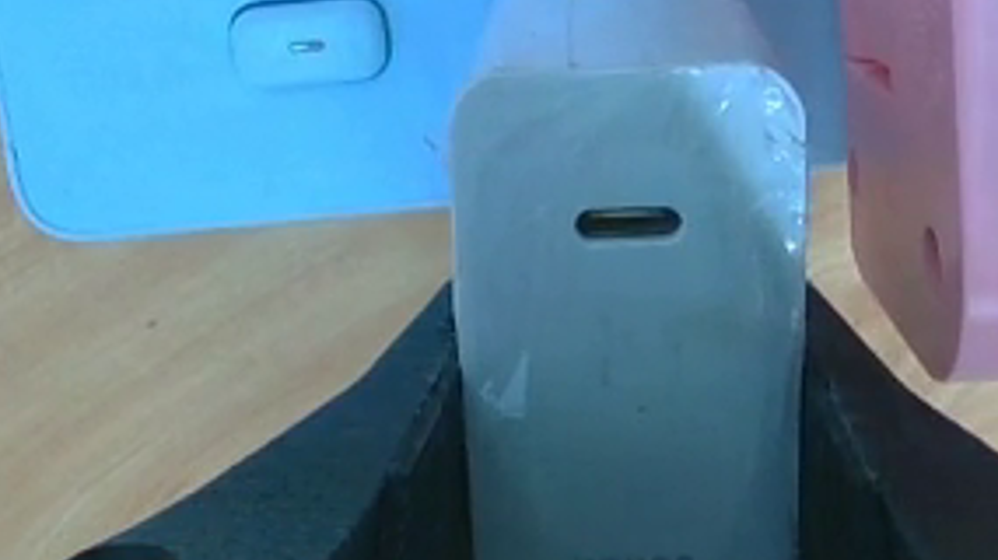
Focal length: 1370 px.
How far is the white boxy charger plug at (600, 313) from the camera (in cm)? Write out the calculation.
Real size ≈ 2.8 cm
Opposite edges: (456, 313), (803, 313)
Apparent size = 803 - 456 = 347 px
Distance from the camera = focal length · real size / apparent size = 1370 · 2.8 / 347 = 11.1 cm
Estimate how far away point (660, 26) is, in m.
0.122
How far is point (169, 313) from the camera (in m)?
0.193
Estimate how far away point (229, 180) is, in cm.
16.3
